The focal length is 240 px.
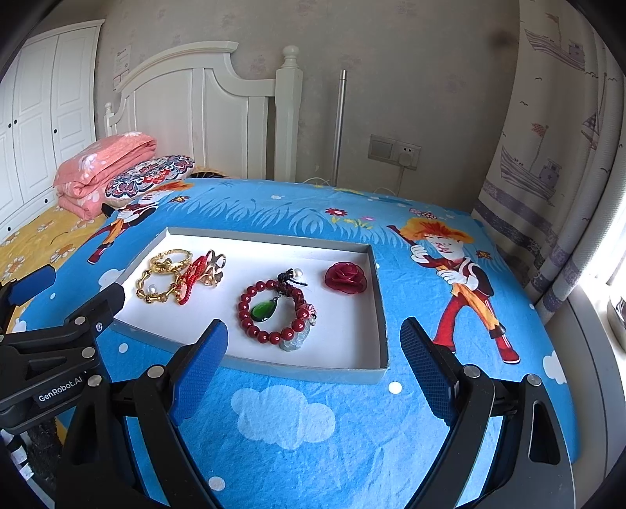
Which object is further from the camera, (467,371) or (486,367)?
(486,367)

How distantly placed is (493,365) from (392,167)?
72.6 centimetres

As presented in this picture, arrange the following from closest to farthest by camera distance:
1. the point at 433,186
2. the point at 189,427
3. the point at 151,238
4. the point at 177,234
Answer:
the point at 189,427 < the point at 177,234 < the point at 151,238 < the point at 433,186

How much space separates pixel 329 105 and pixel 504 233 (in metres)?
0.68

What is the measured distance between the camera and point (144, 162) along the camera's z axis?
0.76 m

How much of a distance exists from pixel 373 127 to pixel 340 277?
0.67 metres

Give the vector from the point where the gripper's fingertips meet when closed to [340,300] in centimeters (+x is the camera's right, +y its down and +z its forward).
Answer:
(2.7, 0.9, 13.3)

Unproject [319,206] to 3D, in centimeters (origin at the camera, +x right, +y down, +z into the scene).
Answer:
(0.8, -10.0, 45.6)

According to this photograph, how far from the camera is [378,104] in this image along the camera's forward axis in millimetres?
665

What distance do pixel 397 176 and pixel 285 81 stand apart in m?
0.51

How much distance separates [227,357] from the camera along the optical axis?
0.17m

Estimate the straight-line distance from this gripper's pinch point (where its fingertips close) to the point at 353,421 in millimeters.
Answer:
101

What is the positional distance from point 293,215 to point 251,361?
0.973 ft

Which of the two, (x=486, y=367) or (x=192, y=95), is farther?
(x=192, y=95)

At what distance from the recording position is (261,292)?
26.3 centimetres

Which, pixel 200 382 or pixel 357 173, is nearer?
pixel 200 382

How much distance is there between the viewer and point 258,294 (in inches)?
10.24

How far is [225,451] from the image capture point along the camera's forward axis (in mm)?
129

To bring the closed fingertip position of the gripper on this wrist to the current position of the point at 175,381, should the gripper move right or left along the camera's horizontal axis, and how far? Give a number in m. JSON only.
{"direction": "left", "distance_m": 0.046}

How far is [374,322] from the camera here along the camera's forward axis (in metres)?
0.23

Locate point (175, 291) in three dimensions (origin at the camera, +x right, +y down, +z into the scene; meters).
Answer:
(-0.159, 0.038, 0.242)

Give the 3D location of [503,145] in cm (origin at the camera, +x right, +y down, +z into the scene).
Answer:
(46.9, -28.3, 41.2)

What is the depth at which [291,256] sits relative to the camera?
31.3 centimetres

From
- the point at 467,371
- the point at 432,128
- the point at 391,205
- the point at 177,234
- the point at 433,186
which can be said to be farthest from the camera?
the point at 433,186

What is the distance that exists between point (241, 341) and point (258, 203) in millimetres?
308

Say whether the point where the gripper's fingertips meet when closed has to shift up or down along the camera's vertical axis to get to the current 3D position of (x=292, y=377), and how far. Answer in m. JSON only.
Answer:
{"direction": "down", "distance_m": 0.061}

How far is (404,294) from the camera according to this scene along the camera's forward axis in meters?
0.28
